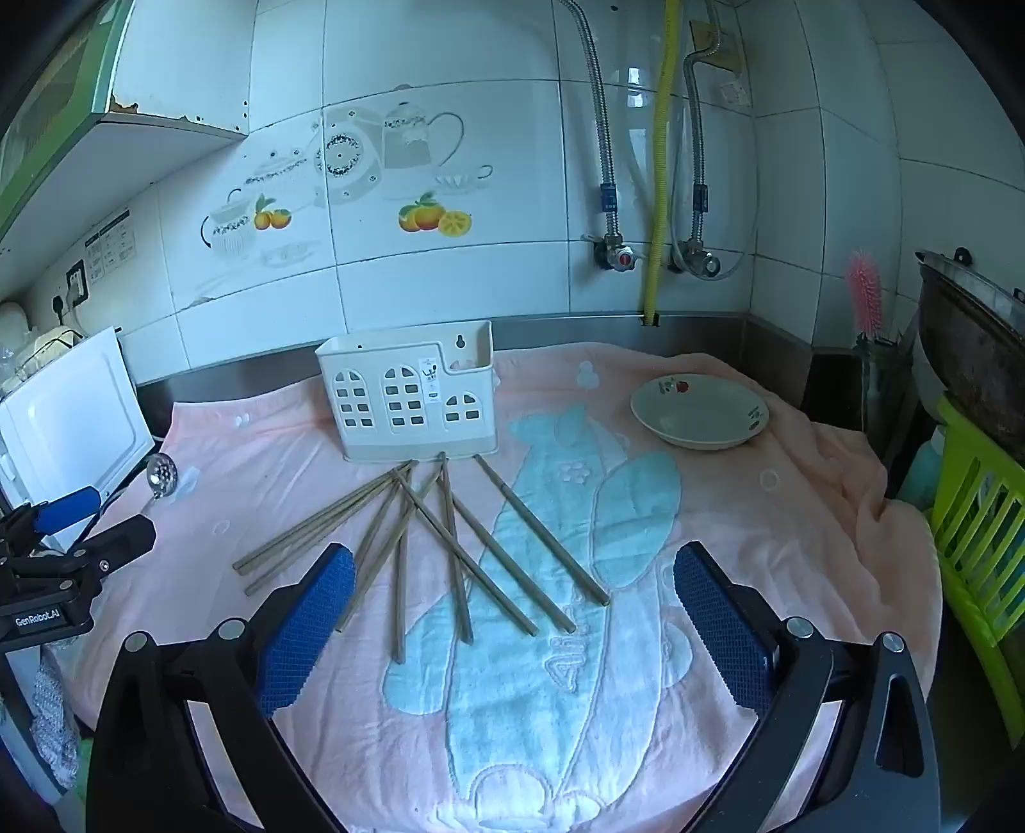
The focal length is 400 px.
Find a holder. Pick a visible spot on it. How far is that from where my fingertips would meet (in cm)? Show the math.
Where the fingertips would meet: at (514, 544), depth ≈ 12.9 cm
Holder: at (410, 398), depth ≈ 41.0 cm
Ahead = object depth - fingertip depth = 41.0 - 12.9 = 28.1 cm
Right of the fingertips ≈ -10.9 cm
Down from the fingertips ≈ -7.7 cm
Straight-line distance = sqrt(ahead^2 + right^2 + down^2) = sqrt(28.1^2 + (-10.9)^2 + (-7.7)^2) = 31.1 cm
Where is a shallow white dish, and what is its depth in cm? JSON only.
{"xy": [699, 411], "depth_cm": 48.7}
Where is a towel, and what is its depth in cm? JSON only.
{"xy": [736, 513], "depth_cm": 33.3}
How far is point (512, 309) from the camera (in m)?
0.545
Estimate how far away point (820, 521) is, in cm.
29.0
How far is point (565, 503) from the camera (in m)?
0.376
